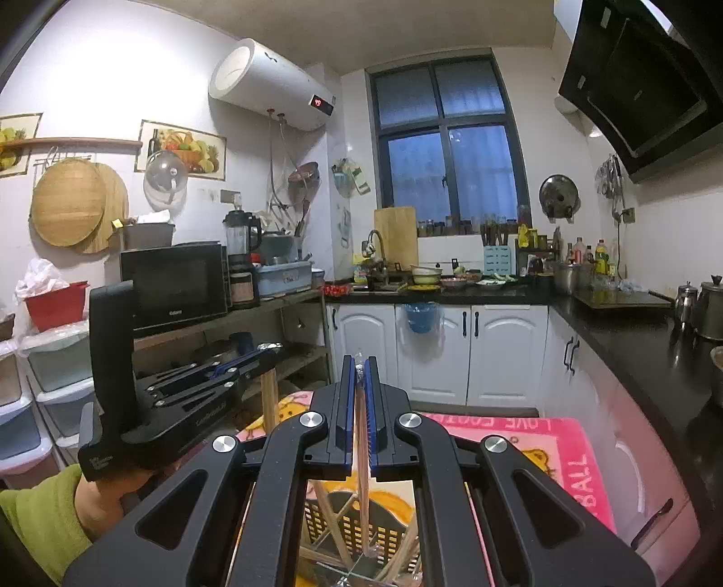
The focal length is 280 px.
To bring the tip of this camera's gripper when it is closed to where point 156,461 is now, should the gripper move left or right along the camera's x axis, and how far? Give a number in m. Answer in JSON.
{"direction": "left", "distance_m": 0.106}

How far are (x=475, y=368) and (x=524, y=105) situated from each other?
1.867 m

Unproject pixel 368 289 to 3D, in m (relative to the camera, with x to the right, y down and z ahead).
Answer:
(0.057, -0.042, 1.630)

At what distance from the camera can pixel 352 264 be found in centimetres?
213.9

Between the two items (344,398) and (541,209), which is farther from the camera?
(541,209)

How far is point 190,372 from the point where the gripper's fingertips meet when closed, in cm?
15.9

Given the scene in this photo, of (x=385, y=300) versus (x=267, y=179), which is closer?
(x=385, y=300)

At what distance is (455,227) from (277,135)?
1436 mm

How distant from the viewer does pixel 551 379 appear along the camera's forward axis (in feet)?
3.321

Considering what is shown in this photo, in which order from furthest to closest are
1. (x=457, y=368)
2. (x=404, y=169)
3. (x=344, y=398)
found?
(x=404, y=169) → (x=457, y=368) → (x=344, y=398)

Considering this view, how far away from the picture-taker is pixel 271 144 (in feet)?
5.410

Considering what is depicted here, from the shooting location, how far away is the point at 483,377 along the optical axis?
133.7cm

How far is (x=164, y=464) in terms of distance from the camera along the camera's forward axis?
9.9cm

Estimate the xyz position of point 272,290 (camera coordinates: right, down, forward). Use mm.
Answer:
(-434, -33, 1354)

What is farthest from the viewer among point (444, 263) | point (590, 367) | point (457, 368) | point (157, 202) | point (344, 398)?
point (444, 263)

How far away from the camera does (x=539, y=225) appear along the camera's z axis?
4.967 ft

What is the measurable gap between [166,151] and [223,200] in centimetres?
46.4

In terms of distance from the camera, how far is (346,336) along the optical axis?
1657mm

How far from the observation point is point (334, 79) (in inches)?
73.18

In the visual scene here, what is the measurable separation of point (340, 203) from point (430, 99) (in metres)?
1.199

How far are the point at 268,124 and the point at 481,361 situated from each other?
2.020m

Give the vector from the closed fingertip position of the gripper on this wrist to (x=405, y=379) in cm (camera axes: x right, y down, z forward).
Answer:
(27.1, 44.8, 142.2)

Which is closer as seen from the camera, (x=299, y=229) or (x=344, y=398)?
(x=344, y=398)

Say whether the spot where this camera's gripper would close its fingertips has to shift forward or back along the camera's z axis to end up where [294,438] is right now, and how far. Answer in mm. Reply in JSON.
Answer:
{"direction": "back", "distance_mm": 58}

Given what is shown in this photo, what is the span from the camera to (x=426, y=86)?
1797mm

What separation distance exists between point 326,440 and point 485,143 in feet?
7.322

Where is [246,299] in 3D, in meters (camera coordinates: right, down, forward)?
(-0.490, 0.011, 1.148)
